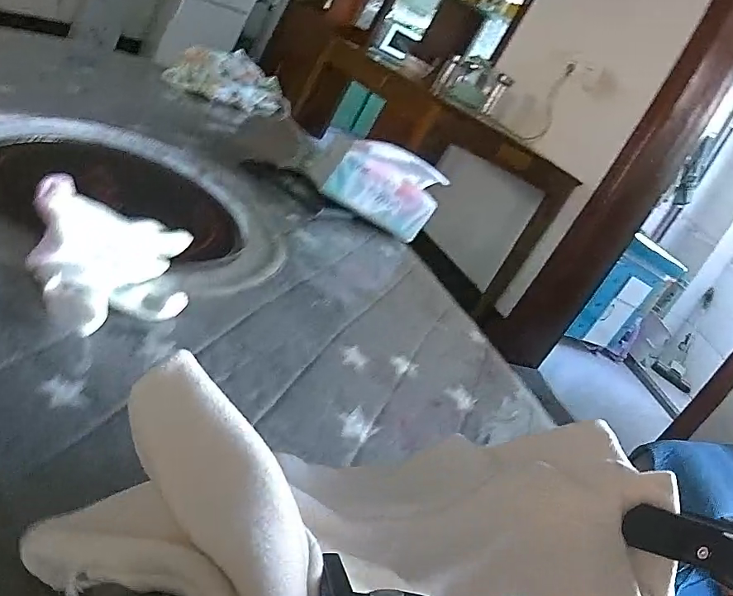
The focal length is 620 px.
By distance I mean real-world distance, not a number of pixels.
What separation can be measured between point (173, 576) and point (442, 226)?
2741 mm

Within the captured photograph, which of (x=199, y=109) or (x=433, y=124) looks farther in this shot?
(x=433, y=124)

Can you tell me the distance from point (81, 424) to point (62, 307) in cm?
7.2

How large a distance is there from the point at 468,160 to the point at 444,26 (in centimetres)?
92.4

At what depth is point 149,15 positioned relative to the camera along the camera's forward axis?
3.723 metres

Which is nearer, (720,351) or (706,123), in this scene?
(706,123)

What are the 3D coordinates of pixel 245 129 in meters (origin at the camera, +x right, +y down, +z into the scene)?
(-0.155, -0.231, 0.798)

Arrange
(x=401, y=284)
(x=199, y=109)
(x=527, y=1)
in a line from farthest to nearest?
(x=527, y=1) → (x=199, y=109) → (x=401, y=284)

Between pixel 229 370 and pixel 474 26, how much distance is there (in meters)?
3.194

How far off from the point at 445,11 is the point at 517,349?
1.845 m

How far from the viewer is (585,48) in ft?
7.408

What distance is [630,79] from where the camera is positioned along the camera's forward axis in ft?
6.862

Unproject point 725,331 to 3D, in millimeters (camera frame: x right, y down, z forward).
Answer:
(2394, 101, 3581)

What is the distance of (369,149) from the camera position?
641 millimetres

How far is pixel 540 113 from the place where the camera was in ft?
7.888

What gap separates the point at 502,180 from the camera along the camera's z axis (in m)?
2.537

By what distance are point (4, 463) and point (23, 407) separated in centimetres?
3.4

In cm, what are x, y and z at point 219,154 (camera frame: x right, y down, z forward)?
(-15.8, -16.5, 66.2)

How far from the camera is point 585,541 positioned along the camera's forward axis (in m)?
0.213

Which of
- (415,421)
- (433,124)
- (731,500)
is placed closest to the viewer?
(415,421)

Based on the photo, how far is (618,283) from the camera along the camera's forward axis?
2.854 m

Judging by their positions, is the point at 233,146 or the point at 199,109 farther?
the point at 199,109

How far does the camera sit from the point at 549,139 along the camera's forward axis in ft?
7.724
